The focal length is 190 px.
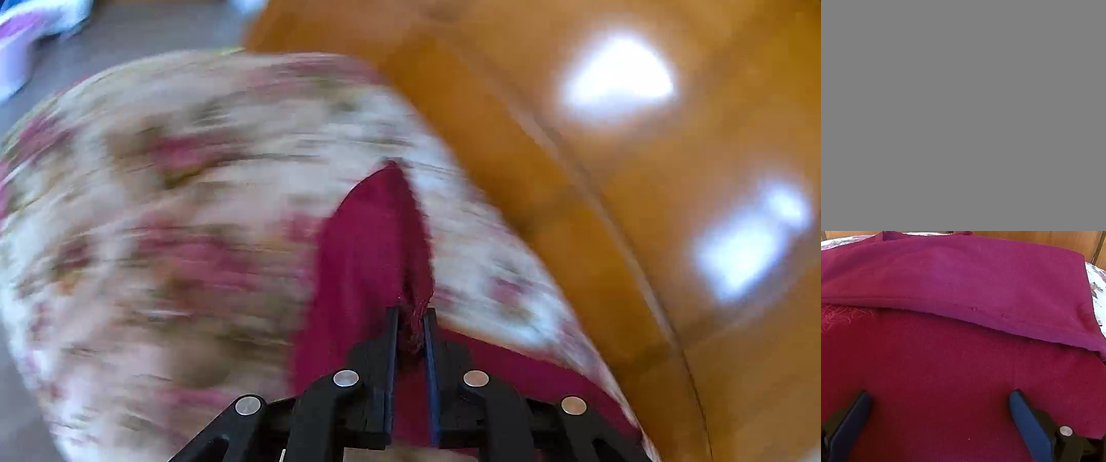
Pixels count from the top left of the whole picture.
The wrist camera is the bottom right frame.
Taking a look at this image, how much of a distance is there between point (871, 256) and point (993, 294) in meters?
0.143

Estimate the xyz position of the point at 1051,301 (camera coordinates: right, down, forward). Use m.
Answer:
(0.084, -0.042, 0.156)

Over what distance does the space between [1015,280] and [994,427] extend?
129 millimetres

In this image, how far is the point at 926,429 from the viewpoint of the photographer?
0.091 m

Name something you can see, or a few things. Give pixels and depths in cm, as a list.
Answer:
- dark red garment (939, 370): 11.5 cm

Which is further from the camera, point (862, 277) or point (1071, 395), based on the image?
point (862, 277)

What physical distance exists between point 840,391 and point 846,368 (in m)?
0.018

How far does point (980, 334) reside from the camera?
0.449 feet

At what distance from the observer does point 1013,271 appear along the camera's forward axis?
0.546ft

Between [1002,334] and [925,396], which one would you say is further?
[1002,334]

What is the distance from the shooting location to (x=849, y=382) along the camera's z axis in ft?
0.330

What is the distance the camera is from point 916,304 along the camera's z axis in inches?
5.51

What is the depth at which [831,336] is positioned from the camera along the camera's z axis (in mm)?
120

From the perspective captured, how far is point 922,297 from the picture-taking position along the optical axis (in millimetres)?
143

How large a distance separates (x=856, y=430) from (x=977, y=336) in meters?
0.101

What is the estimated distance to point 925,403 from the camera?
101 millimetres

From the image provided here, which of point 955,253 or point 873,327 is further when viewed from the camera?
point 955,253

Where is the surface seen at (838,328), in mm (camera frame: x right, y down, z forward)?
(-102, -15, 126)
